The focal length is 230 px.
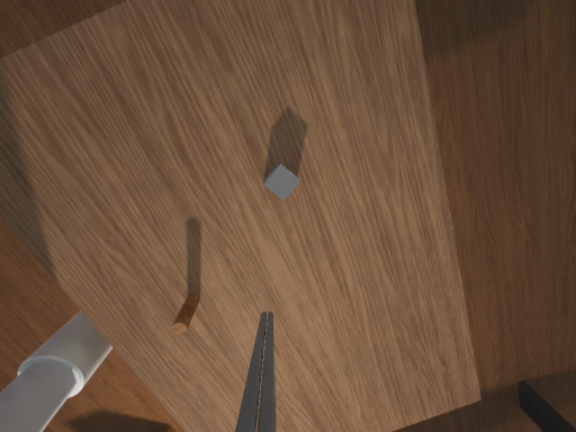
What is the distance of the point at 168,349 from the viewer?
1.226 ft

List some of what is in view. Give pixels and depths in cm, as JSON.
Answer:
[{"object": "cylinder", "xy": [186, 314], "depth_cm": 30.3}, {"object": "block", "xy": [281, 181], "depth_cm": 27.4}]

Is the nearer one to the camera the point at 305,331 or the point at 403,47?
the point at 403,47

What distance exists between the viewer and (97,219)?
30.2 centimetres

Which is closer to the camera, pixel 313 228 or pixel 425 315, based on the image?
pixel 313 228

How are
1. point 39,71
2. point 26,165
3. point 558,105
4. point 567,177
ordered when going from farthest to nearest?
point 567,177, point 558,105, point 26,165, point 39,71

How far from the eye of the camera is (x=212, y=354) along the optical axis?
1.261 feet

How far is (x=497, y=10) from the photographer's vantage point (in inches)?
33.97

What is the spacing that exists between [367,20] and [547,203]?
1467 millimetres

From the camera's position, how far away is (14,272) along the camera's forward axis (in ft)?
3.349

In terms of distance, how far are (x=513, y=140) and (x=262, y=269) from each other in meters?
1.295

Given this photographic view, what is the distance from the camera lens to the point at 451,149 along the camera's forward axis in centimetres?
100.9

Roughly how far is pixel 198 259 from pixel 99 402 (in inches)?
64.54

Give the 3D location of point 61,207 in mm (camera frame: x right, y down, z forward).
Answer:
(-286, -11, 293)

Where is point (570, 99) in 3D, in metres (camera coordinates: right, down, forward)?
(1.198, -0.493, 0.985)

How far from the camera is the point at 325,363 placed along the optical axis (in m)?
0.411

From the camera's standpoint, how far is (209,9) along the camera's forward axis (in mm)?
244

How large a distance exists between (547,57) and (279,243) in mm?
1376
